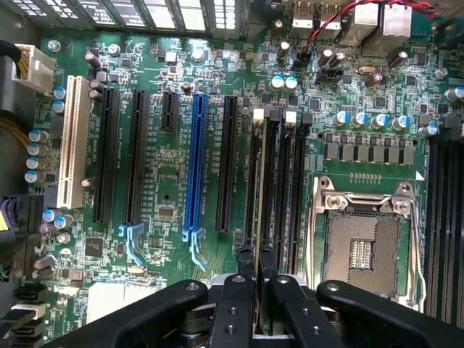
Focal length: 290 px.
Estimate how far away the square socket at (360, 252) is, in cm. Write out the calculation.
Actual size ≈ 4.4 cm
Endpoints: (326, 249), (390, 255)
Size in the image = √((390 - 326)² + (255 - 249)²) = 64 px
Depth = focal length × actual size / size in the image = 290 × 4.4 / 64 = 19.9 cm
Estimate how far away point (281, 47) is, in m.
0.186
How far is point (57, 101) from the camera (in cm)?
18.7
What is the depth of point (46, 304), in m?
0.192
